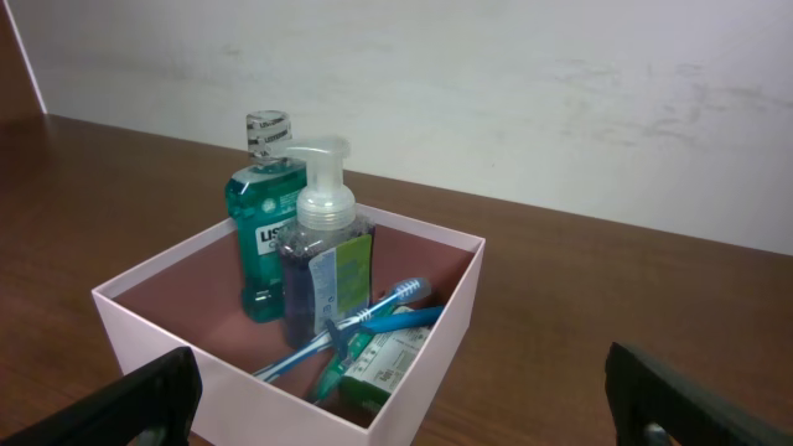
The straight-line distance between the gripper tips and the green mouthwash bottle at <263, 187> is 23.4 cm.
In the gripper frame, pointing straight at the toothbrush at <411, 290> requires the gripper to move down.
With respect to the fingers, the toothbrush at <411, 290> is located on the right.
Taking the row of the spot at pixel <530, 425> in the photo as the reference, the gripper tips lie above it.
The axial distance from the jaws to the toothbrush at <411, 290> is 21.7 cm.
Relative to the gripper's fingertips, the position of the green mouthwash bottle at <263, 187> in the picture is higher.
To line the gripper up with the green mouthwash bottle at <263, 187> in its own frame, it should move 9.8 cm left and 3.0 cm down.
